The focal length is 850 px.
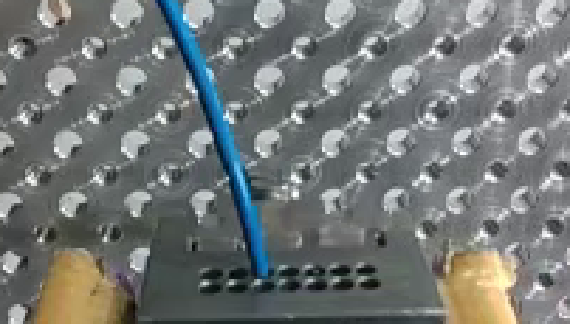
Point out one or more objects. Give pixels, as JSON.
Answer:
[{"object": "blue cable", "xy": [196, 77]}, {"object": "black connector", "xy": [294, 314]}]

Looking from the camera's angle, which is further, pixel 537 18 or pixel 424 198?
pixel 424 198

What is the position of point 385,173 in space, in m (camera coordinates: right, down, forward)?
(0.030, 0.003, 0.258)

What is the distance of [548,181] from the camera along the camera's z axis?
26.3 cm

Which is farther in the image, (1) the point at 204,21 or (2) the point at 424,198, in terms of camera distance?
(2) the point at 424,198

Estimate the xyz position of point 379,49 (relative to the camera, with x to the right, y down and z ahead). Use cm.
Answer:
(2.7, -3.2, 24.2)

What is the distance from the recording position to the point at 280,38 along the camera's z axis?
239mm

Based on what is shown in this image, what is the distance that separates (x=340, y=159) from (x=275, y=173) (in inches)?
0.79

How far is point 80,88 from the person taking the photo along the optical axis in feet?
0.79

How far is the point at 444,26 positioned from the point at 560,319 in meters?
0.11

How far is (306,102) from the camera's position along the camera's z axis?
0.25 m

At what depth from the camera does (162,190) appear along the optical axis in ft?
0.84

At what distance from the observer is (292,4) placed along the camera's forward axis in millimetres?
235

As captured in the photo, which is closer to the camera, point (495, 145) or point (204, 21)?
point (204, 21)

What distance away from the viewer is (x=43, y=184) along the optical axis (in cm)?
25.3

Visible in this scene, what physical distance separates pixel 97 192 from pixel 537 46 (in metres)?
0.14

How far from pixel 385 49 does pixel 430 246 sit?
0.07 meters

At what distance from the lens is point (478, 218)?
26.6cm
